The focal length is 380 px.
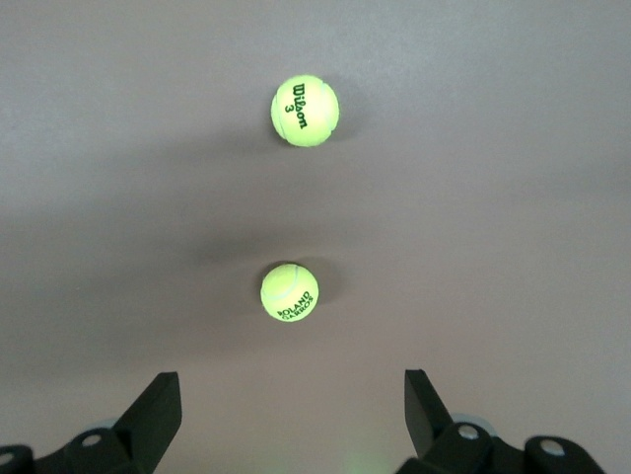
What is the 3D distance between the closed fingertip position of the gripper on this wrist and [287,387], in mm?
417

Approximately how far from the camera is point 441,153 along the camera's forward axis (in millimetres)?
434

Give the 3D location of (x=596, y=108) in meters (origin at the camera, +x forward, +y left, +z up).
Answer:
(0.418, -0.309, 0.144)

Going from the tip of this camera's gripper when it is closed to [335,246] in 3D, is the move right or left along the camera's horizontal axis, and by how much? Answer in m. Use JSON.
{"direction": "right", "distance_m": 0.033}

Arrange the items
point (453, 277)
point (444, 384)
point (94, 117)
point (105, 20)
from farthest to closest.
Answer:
point (444, 384)
point (453, 277)
point (94, 117)
point (105, 20)

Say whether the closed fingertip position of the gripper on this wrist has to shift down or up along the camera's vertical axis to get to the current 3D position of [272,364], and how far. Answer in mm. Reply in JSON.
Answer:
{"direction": "down", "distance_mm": 117}

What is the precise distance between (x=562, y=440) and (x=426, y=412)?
1.41 inches

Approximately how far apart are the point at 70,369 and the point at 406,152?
0.54 m

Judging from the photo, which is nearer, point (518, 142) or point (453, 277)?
point (518, 142)

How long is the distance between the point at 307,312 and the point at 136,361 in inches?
10.57

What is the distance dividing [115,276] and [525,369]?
0.57 metres

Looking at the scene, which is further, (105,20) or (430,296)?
(430,296)

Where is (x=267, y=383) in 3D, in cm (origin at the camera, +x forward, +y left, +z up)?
(54.6, 7.2, -20.8)

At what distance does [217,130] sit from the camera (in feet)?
1.39

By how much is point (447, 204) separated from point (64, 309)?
1.666 ft

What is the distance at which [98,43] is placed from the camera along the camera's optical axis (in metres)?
0.39

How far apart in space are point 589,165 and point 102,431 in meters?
0.52

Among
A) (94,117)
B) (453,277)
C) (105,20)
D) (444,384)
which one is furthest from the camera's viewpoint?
(444,384)

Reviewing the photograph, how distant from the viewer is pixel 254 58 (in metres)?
0.40

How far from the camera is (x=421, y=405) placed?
4.86 inches

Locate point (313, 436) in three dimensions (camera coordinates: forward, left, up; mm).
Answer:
(584, 7, -305)

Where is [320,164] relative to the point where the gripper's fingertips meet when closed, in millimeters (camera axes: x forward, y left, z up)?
(273, -14, 144)

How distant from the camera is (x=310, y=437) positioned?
584 mm

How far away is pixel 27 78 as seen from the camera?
400 millimetres

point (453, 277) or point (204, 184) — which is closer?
point (204, 184)

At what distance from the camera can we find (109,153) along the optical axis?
1.405ft

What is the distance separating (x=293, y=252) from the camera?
47.5 centimetres
